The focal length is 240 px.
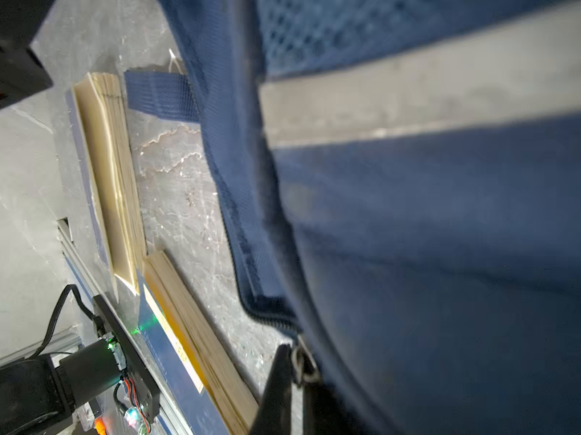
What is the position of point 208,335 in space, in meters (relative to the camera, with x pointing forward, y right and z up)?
(0.188, -0.062, -0.084)

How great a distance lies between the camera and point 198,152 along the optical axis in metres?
0.156

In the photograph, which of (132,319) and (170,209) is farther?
(132,319)

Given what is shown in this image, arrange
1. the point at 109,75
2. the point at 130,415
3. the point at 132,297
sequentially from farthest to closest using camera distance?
1. the point at 130,415
2. the point at 132,297
3. the point at 109,75

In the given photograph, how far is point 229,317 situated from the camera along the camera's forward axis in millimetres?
173

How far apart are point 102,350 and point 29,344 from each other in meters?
0.419

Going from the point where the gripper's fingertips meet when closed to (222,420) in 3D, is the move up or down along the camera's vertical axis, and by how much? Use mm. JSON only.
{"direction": "down", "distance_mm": 76}

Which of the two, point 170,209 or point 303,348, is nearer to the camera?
point 303,348

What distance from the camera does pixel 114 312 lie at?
37.6cm

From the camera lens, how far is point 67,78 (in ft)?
0.942

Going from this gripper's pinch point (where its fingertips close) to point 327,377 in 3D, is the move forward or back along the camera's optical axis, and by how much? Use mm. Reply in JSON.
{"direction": "back", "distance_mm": 24}

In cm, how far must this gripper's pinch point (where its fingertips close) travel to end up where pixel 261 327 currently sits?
6.3

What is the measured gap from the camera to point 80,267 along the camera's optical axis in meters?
0.463

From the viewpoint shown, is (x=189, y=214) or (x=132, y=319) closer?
(x=189, y=214)

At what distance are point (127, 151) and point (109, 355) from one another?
0.282 metres

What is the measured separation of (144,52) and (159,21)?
1.08 inches

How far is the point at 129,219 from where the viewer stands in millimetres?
227

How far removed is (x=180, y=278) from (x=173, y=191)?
7.0cm

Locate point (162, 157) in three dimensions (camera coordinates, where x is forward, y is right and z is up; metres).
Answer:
(0.186, -0.095, 0.042)

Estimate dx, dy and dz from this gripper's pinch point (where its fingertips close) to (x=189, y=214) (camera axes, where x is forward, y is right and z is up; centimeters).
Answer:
(8.3, -7.4, 5.3)

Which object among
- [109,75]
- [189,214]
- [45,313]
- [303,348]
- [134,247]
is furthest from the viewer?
[45,313]

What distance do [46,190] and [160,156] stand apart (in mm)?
479

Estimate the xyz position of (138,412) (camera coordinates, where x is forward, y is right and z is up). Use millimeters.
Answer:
(346, -210, -254)

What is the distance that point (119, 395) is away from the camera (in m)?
0.359

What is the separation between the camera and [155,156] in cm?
19.3

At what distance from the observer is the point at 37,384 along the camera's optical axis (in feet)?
0.941

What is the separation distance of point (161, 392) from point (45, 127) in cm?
46.9
